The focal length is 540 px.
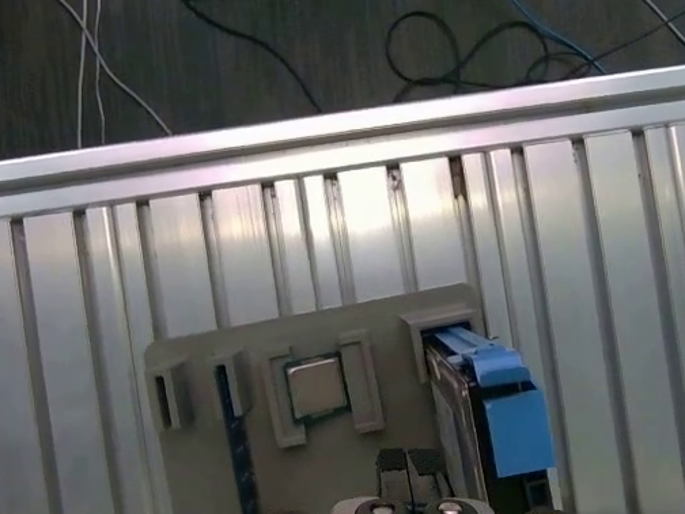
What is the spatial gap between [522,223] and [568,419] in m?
0.13

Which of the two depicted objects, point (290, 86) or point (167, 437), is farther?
point (290, 86)

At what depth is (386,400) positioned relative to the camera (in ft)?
1.07

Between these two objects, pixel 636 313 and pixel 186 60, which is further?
pixel 186 60

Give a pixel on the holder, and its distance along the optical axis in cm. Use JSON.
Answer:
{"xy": [199, 505], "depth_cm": 33.0}

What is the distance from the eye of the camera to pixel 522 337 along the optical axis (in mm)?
334

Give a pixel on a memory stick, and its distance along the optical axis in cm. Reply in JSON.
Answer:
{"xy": [233, 437], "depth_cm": 30.9}

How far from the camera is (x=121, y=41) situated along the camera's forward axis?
1.23 meters

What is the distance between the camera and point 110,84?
1.22m

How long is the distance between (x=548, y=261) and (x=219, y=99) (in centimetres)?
102.3

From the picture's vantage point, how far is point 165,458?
333 mm

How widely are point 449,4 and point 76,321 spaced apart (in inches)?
43.98

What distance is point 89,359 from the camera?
1.132 feet

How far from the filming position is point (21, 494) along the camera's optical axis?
34.3 cm

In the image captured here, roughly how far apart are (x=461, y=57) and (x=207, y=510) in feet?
3.62

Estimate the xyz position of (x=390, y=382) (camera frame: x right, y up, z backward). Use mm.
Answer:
(30, -77, -326)

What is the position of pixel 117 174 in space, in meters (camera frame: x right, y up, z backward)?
(-0.144, 0.053, -0.354)

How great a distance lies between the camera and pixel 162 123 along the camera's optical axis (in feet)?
3.98

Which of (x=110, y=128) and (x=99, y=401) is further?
(x=110, y=128)

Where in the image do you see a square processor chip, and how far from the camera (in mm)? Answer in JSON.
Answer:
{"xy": [314, 386], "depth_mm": 320}
